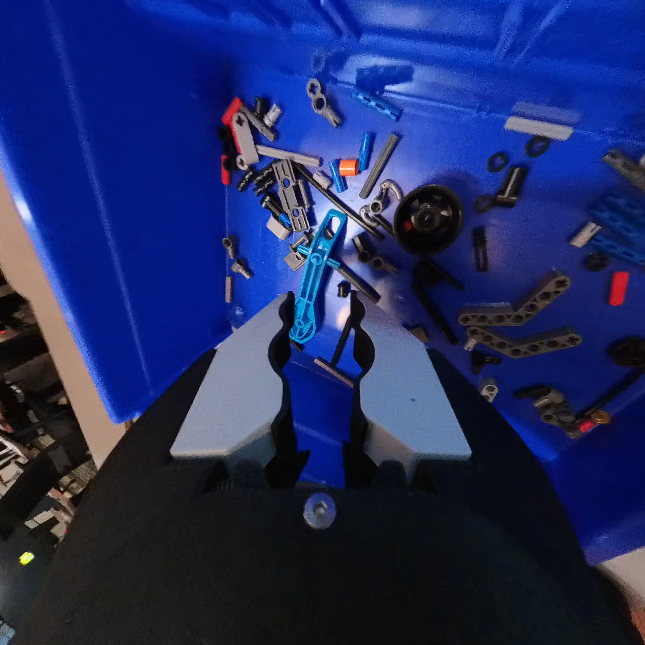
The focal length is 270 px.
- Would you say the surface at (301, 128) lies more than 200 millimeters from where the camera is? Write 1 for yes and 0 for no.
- 0
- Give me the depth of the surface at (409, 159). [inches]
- Approximately 5.1 inches.
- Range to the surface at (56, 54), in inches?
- The surface at (56, 54) sits about 3.5 inches away.
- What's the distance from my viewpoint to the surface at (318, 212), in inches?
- Its depth is about 6.3 inches.
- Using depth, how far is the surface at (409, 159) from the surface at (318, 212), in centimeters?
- Around 5.5 centimeters.
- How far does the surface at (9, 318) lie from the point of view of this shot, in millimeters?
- Looks like 2057 millimeters.
